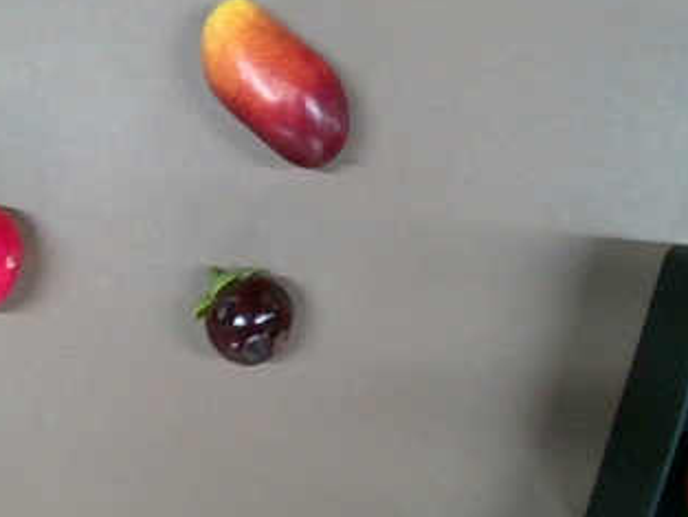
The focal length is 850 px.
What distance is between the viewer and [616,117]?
1.956 ft

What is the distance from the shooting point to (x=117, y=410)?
0.599 metres

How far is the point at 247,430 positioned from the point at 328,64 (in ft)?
0.858

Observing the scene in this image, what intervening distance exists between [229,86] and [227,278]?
4.99 inches

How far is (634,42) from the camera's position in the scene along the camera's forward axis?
0.592m

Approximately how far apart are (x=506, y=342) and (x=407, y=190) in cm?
12.6

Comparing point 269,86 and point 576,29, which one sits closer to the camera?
point 269,86

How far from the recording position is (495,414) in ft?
2.013

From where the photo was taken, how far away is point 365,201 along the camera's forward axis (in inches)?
23.33

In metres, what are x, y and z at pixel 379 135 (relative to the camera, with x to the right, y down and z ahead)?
(0.022, -0.084, 0.589)

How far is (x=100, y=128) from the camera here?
0.578 m

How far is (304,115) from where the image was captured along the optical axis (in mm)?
528

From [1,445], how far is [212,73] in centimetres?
31.1

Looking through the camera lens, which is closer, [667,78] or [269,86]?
[269,86]

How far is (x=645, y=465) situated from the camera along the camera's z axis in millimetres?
545

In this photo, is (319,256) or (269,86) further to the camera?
(319,256)

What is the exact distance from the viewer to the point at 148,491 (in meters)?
0.607

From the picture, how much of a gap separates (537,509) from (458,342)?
0.134 m

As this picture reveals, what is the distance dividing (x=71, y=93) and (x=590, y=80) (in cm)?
35.2

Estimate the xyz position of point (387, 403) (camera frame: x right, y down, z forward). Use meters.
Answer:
(0.029, 0.102, 0.609)

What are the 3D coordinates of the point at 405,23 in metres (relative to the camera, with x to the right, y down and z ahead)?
(0.040, -0.158, 0.582)
